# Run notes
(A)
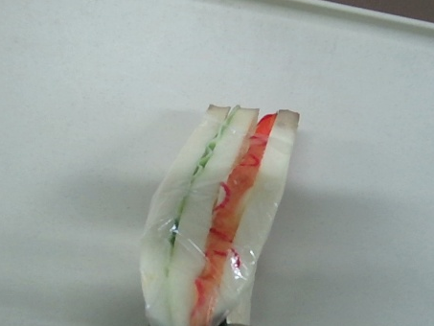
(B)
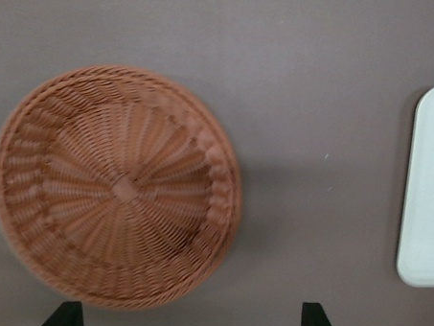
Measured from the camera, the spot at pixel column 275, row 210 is 49 cm away.
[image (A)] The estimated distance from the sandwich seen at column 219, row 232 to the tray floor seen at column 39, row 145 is 14 cm.
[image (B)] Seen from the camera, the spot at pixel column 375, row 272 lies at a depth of 50 cm.
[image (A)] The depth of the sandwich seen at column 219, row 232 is 14 cm.
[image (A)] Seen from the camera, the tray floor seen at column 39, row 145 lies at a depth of 22 cm.
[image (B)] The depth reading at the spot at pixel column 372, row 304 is 51 cm.
